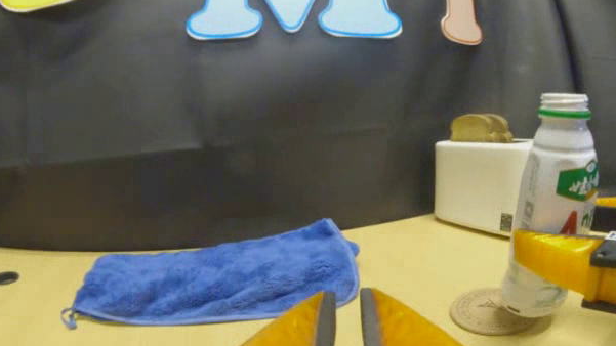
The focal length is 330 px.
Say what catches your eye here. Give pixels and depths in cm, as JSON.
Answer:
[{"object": "round coaster", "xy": [487, 313], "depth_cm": 27.0}, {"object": "blue cloth", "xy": [220, 277], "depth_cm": 37.3}, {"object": "bottle", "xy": [556, 206], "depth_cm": 17.7}]

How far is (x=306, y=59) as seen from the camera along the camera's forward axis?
21.67 inches

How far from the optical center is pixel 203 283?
36.2 centimetres

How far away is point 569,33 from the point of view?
54.4 centimetres

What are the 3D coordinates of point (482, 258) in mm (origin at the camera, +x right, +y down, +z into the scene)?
(247, 146, 419)

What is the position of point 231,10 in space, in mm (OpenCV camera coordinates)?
(-142, -315, 503)

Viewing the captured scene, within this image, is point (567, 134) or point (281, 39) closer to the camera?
point (567, 134)

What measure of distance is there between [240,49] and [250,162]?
0.219 meters

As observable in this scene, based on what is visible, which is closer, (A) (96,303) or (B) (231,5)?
(A) (96,303)

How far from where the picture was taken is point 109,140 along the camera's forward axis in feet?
1.596

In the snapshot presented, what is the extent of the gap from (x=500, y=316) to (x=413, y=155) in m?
0.440

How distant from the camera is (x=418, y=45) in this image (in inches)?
23.74

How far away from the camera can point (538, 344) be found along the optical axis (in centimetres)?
19.9

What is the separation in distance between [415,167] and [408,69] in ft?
0.746

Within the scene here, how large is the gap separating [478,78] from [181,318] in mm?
764

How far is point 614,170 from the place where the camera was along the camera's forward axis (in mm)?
499

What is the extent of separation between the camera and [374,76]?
1.933ft

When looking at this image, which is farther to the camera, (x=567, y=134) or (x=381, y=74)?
(x=381, y=74)
